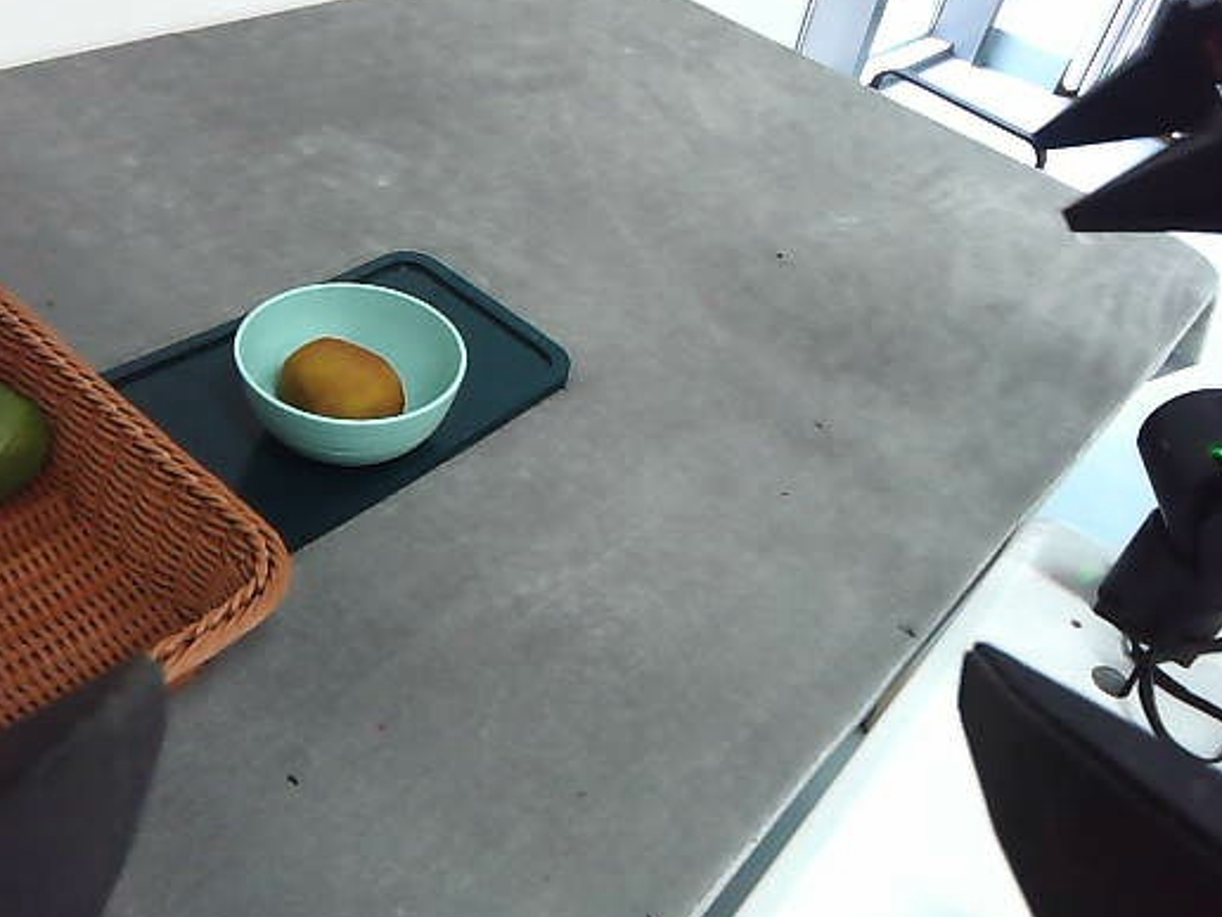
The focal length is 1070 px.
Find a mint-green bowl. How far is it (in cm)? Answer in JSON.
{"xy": [399, 325], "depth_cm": 62.1}
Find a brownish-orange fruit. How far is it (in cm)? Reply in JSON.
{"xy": [337, 377], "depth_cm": 56.7}
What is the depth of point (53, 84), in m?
0.83
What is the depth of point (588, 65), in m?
1.03
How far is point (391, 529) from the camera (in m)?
0.56
